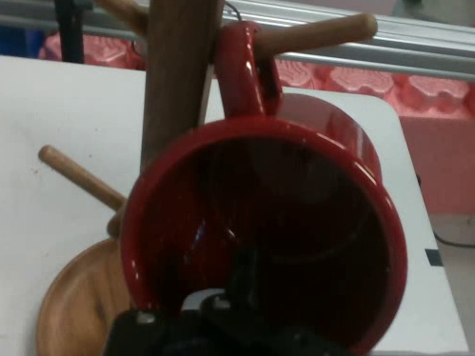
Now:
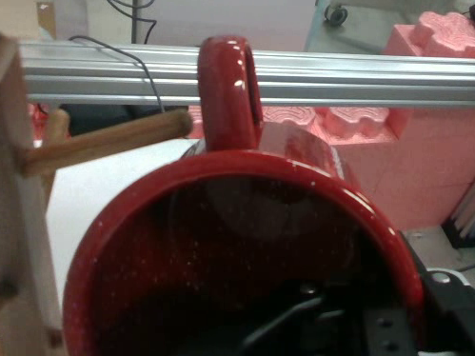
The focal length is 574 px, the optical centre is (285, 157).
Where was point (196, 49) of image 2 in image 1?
[288, 4]
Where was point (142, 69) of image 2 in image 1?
[236, 17]
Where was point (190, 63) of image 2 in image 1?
[282, 17]
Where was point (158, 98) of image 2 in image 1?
hidden
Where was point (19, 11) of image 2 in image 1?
out of view
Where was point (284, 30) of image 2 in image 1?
out of view
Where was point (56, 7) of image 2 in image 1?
out of view
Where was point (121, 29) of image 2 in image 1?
out of view
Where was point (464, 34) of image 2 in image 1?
out of view
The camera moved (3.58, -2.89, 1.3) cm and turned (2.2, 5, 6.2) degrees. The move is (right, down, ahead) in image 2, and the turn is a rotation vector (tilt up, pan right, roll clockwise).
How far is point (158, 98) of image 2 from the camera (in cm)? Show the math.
In image 1: hidden, so can't triangulate
Depth ≈ 77.0 cm
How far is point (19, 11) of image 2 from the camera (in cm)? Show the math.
In image 1: out of view, so can't triangulate
Depth ≈ 73.3 cm
